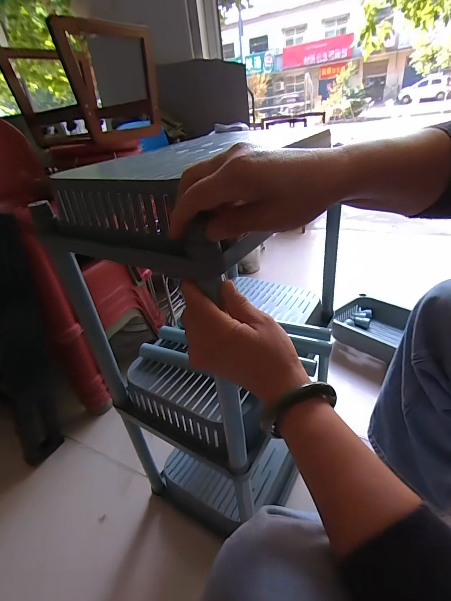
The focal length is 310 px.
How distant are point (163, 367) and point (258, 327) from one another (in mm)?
335

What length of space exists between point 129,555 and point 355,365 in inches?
33.02

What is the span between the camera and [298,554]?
21.7 cm

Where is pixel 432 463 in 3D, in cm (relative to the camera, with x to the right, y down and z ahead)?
(35.3, 27.9, 53.0)

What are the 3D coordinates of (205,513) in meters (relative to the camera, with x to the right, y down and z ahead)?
(-0.041, 0.438, 0.639)

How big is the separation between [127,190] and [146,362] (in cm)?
35.7

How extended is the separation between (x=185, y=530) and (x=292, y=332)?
1.712 feet

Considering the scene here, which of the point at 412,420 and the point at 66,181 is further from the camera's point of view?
the point at 412,420

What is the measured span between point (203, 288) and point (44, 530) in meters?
0.842

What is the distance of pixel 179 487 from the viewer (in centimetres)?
68.0

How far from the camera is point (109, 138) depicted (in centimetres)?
104.3

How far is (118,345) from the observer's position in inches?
46.53

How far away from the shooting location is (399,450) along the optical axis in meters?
0.574

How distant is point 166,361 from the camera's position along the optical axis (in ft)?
1.830

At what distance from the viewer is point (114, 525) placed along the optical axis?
27.62 inches

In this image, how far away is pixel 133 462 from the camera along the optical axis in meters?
0.829

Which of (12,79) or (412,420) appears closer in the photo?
(412,420)

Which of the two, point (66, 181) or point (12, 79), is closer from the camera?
point (66, 181)

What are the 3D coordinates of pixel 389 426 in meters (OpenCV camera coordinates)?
(0.314, 0.242, 0.595)

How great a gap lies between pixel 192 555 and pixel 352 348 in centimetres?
76.2

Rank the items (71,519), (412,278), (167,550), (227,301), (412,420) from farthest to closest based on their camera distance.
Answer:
(412,278)
(71,519)
(167,550)
(412,420)
(227,301)

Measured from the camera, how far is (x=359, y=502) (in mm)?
203

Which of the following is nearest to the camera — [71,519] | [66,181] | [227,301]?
[227,301]
